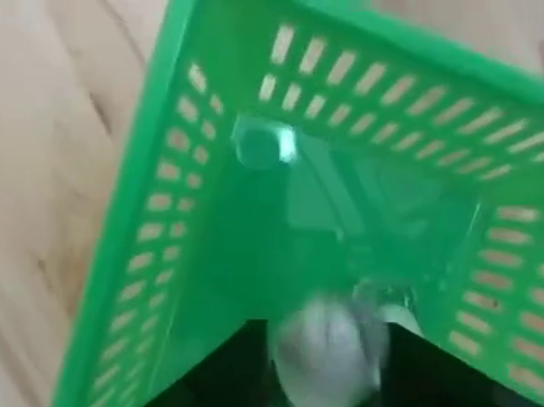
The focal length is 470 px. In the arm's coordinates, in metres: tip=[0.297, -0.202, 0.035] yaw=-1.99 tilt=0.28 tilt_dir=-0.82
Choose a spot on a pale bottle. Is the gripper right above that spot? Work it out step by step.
Pale bottle: at (323, 361)
Going straight down, the gripper lands at: (324, 339)
Error right in the image: about -0.002 m
Error up in the image: about -0.002 m
Image right, in the arm's axes = (cos(yaw), sin(yaw)) = (cos(-1.99), sin(-1.99)) = (-0.407, -0.913)
Image up, in the arm's axes = (-sin(yaw), cos(yaw)) = (0.913, -0.407)
Move = error right * image right + error up * image up = -0.002 * (-0.407, -0.913) + (-0.002) * (0.913, -0.407) = (-0.001, 0.003) m
New position = tip + move = (0.297, -0.202) + (-0.001, 0.003) = (0.296, -0.199) m
Length of the move = sqrt((-0.001)^2 + 0.003^2) = 0.003 m
Lined up (within 0.02 m)? 0.003 < 0.02, so yes
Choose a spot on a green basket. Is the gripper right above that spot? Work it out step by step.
Green basket: at (166, 245)
Going straight down, the gripper lands at: (324, 339)
Error right in the image: about -0.038 m
Error up in the image: about 0.020 m
Image right, in the arm's axes = (cos(yaw), sin(yaw)) = (cos(-1.99), sin(-1.99)) = (-0.407, -0.913)
Image up, in the arm's axes = (-sin(yaw), cos(yaw)) = (0.913, -0.407)
Move = error right * image right + error up * image up = -0.038 * (-0.407, -0.913) + 0.020 * (0.913, -0.407) = (0.034, 0.027) m
New position = tip + move = (0.297, -0.202) + (0.034, 0.027) = (0.331, -0.175) m
Length of the move = sqrt(0.034^2 + 0.027^2) = 0.043 m
Lined up (within 0.02 m)? 0.043 >= 0.02, so no
